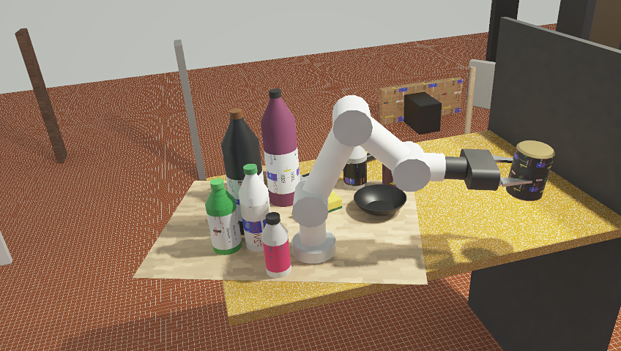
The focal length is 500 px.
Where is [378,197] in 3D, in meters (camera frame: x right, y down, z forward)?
(0.183, 0.060, 1.345)

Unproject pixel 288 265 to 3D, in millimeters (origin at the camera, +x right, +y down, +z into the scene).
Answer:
(-47, 197, 1093)

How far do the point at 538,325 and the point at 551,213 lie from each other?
566 mm

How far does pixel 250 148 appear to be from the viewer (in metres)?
1.141

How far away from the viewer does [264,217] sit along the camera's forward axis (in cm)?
114.5

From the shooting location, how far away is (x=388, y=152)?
1013 millimetres

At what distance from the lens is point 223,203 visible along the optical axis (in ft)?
3.677

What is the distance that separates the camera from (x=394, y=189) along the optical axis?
4.379 ft

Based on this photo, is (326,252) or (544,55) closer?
(326,252)

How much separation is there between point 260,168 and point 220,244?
20.0 centimetres

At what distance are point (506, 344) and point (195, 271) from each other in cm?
127.7

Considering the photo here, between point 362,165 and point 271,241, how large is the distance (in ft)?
1.407

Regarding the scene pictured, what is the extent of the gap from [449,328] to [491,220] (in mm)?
898

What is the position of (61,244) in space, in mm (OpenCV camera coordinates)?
(-1319, 366, 2662)

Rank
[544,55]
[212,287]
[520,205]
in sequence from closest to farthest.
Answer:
1. [520,205]
2. [544,55]
3. [212,287]

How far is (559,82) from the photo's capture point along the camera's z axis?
1.348m

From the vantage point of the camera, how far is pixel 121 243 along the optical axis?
264.0 centimetres

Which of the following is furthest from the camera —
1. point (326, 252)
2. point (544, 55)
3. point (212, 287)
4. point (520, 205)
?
point (212, 287)

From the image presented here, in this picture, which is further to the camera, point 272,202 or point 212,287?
point 212,287

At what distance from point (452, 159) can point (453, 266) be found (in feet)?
0.781

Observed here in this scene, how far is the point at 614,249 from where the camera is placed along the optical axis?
1.257 metres

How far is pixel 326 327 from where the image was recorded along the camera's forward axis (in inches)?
79.64
